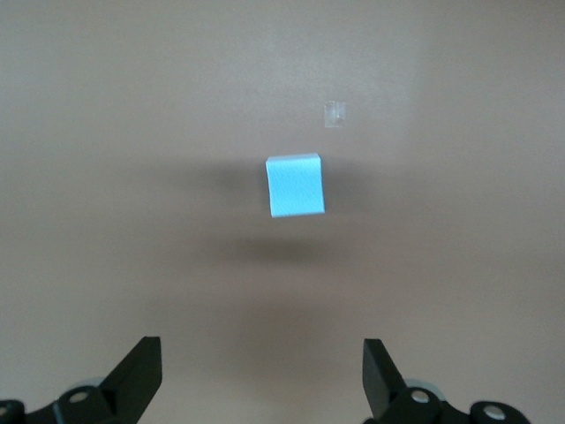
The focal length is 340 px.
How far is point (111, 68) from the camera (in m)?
0.402
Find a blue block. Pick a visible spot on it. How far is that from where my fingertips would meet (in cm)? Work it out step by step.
Where the fingertips would meet: at (263, 345), depth ≈ 16.4 cm
Blue block: at (295, 176), depth ≈ 37.2 cm
Ahead = object depth − fingertip depth = 37.2 − 16.4 = 20.8 cm
Right of the fingertips ≈ 2.1 cm
Down from the fingertips ≈ -10.5 cm
Straight-line distance = √(ahead² + right² + down²) = √(20.8² + 2.1² + (-10.5)²) = 23.4 cm
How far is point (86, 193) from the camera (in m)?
0.441
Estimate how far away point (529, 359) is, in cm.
49.7
